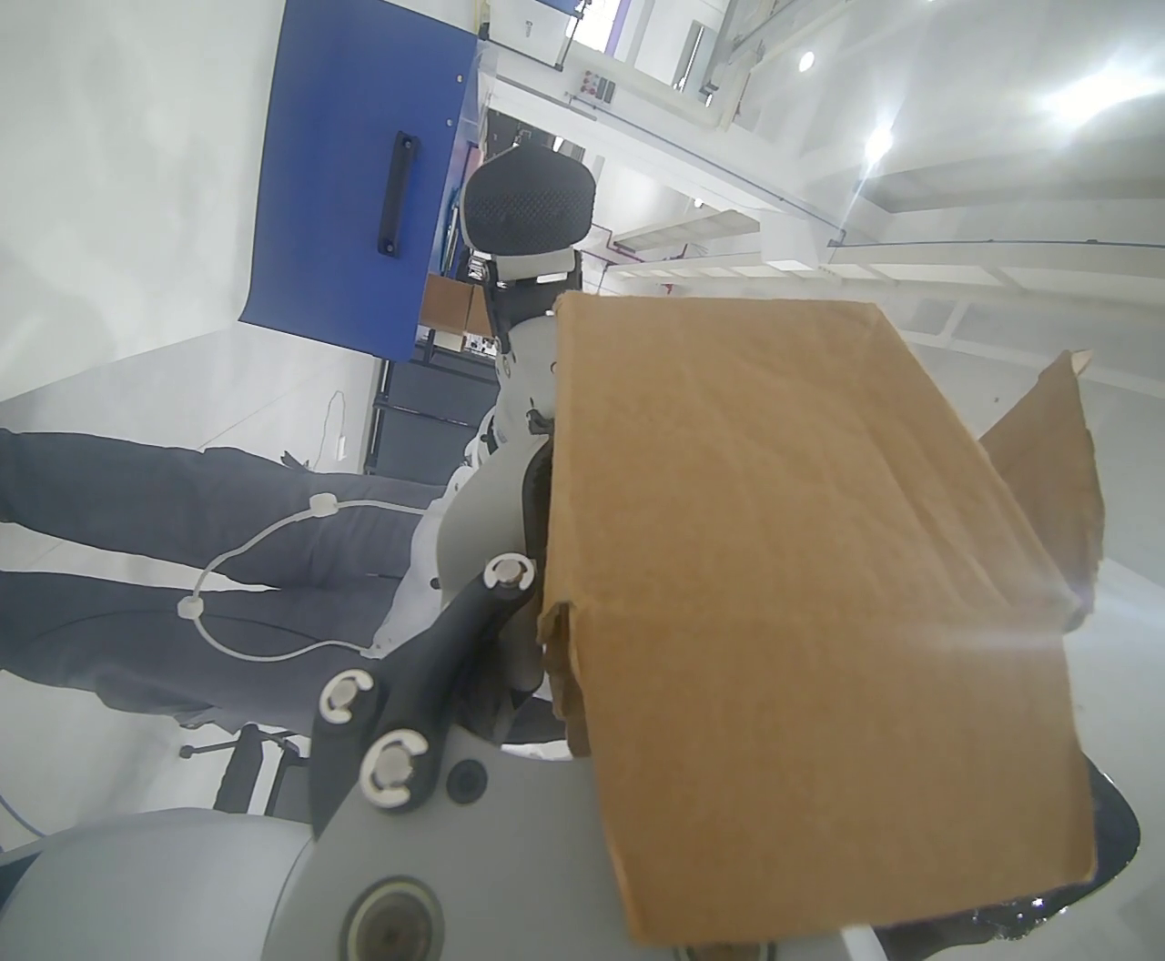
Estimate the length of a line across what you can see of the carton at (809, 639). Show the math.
Physical size ≈ 12.2 cm
Edge pixels: (783, 300), (832, 930)
Apparent size = √((832 - 783)² + (930 - 300)²) = 632 px
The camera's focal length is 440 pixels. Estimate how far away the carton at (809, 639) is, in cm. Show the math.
Depth = focal length · physical size / apparent size = 440 · 12.2 / 632 = 8.5 cm
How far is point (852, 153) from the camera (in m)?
4.504
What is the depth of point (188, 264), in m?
0.363
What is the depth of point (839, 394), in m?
0.093
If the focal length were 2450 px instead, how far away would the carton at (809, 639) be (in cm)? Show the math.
Depth = focal length · physical size / apparent size = 2450 · 12.2 / 632 = 47.3 cm
